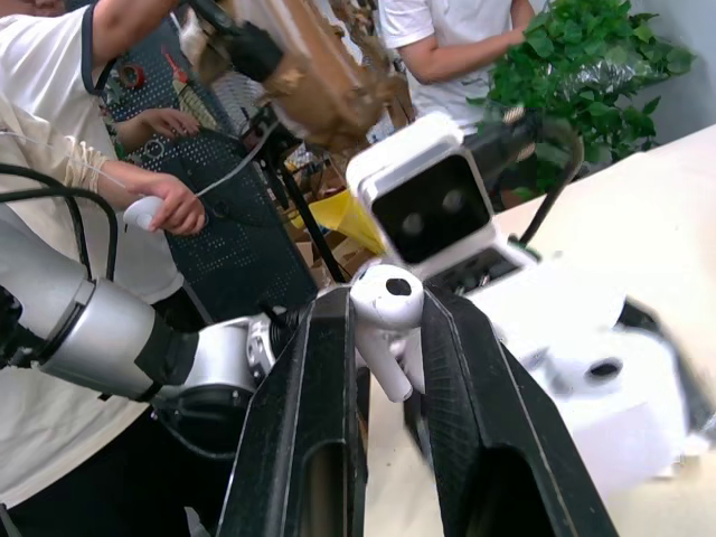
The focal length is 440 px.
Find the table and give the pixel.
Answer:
[638,241]

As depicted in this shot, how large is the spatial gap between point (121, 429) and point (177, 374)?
39.0cm

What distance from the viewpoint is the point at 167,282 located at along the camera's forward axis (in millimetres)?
896

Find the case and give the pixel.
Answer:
[589, 374]

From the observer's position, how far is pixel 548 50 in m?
1.032

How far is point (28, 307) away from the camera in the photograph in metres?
0.238

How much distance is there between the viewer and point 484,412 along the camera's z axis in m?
0.061

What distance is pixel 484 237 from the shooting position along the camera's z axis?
176mm

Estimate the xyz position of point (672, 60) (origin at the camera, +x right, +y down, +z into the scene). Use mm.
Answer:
(783, -503, 1060)

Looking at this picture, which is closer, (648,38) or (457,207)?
(457,207)

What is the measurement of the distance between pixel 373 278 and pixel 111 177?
2.660 feet

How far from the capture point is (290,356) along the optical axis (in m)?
0.072

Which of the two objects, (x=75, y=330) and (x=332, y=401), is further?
(x=75, y=330)

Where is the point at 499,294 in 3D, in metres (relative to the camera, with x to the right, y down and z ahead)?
(0.049, 0.009, 0.147)

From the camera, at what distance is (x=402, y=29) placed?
3.342 feet

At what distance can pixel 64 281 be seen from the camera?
257 mm

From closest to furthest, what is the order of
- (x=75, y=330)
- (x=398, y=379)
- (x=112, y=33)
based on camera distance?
(x=398, y=379) → (x=75, y=330) → (x=112, y=33)

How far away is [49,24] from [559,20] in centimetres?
105.2

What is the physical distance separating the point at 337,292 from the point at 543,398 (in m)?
0.045
